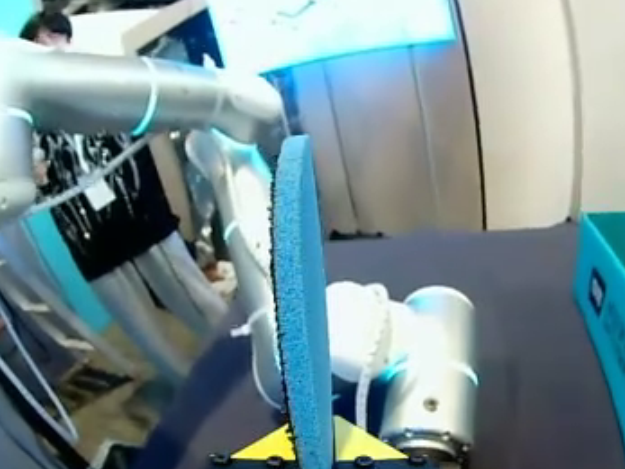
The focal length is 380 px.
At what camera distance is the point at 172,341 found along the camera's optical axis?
4.407 feet

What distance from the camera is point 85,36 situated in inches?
91.52

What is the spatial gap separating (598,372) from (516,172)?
5.184 feet

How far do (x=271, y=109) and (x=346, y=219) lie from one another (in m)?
1.79

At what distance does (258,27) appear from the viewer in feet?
5.03

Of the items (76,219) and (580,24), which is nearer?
(76,219)

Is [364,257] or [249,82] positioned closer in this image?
[249,82]

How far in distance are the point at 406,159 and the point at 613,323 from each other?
1.62 meters

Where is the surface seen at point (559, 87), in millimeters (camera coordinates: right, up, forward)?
(1238, 792, 1538)

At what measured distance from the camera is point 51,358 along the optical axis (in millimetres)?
1788

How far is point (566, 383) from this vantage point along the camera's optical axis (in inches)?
15.03

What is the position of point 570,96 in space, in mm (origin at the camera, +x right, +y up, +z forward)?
(1322, 766, 1557)

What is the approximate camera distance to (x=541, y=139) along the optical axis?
5.427 ft

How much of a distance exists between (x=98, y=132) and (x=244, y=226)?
220 mm

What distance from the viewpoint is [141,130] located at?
1.381 ft

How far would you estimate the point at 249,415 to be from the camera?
480mm
